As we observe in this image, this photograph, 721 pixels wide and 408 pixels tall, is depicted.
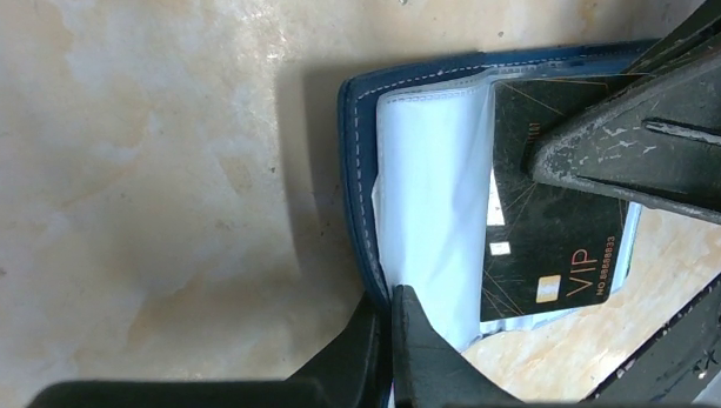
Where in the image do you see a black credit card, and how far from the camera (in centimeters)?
(548, 246), 17.3 centimeters

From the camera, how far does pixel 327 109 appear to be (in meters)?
0.12

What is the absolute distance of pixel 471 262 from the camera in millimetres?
163

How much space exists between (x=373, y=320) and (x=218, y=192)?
0.04m

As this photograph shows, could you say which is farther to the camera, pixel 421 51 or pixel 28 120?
pixel 421 51

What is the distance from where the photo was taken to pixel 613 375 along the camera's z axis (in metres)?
0.28

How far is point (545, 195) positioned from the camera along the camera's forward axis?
6.49 inches

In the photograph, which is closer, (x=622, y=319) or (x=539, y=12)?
(x=539, y=12)

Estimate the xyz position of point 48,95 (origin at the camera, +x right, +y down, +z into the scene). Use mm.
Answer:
(-54, -19, 92)

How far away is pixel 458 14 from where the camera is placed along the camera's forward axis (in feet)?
0.44

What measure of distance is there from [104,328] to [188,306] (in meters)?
0.02

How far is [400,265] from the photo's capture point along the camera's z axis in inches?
5.63

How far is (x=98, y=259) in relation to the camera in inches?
4.14

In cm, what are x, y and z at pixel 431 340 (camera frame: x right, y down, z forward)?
(1.4, 2.7, 10.0)

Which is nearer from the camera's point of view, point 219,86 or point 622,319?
point 219,86

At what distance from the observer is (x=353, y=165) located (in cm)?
12.4

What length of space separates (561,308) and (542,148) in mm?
69
